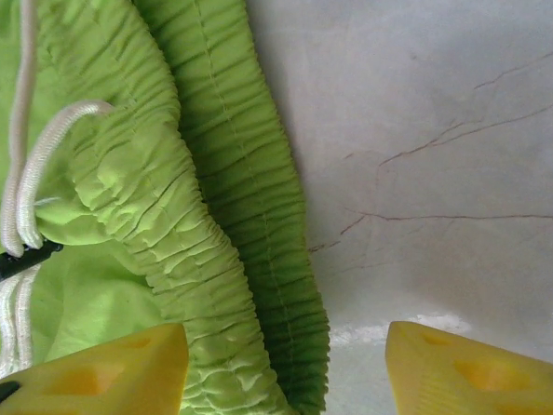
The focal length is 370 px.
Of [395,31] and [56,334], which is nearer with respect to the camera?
[395,31]

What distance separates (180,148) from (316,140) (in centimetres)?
3.8

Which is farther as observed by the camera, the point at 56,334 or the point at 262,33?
the point at 56,334

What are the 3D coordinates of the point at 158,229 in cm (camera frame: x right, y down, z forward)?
(-3.1, 0.6, 9.7)

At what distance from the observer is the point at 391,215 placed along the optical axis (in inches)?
3.96

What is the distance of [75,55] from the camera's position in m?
0.10

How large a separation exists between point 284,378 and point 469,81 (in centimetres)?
9.6

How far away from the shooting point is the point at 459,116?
0.09 meters

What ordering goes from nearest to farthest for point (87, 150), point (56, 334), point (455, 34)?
1. point (455, 34)
2. point (87, 150)
3. point (56, 334)

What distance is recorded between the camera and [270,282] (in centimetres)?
11.0

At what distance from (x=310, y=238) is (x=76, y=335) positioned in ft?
0.34

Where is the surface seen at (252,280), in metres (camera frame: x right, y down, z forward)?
(-0.007, 0.022, 0.111)

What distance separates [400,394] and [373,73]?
0.254 feet

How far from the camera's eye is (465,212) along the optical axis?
0.301 feet

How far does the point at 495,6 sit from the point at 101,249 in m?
0.14

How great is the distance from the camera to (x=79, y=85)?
0.336 feet

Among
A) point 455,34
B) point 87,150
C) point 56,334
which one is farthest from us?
point 56,334

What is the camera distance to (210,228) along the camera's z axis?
0.10 m

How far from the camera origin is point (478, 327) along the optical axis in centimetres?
9.9

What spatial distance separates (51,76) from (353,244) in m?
0.10

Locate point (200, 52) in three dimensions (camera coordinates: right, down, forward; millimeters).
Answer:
(-21, -43, 100)

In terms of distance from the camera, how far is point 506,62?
79 millimetres

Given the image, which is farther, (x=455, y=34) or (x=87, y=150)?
(x=87, y=150)
